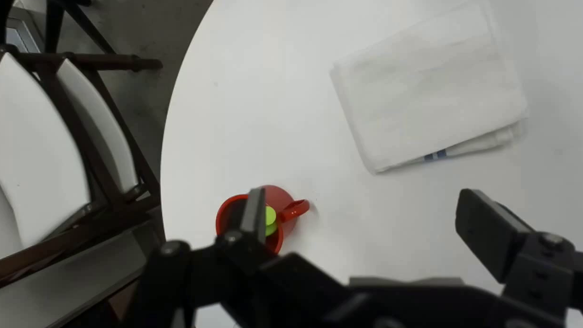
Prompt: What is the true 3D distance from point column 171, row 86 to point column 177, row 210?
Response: approximately 103.3 cm

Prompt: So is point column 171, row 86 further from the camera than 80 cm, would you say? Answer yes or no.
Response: yes

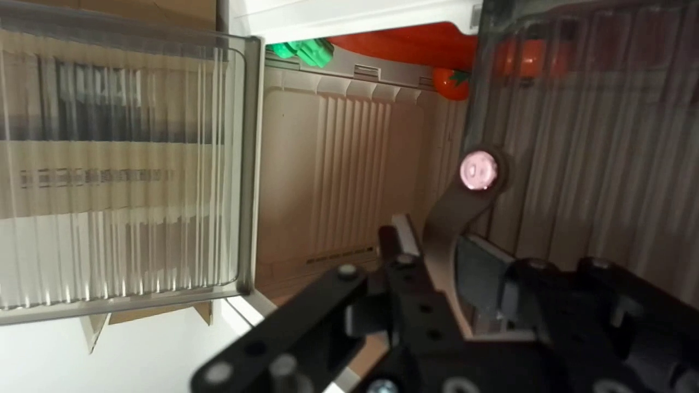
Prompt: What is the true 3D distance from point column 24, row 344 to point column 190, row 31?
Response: approximately 129.5 cm

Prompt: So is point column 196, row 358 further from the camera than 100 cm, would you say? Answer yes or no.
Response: yes

